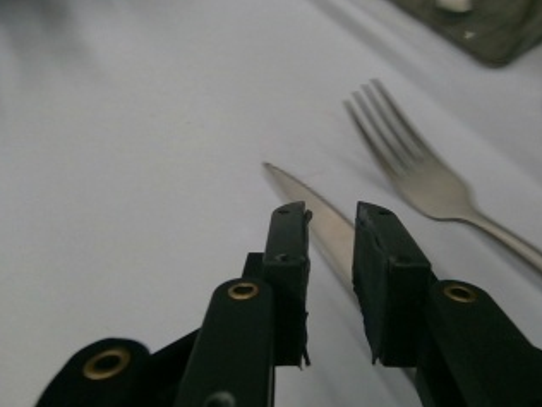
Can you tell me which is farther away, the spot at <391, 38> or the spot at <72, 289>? the spot at <391, 38>
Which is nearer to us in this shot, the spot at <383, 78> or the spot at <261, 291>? the spot at <261, 291>
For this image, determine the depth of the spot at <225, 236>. approx. 0.154 meters
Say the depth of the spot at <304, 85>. approx. 0.185 meters
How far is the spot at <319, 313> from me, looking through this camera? approx. 0.130 meters
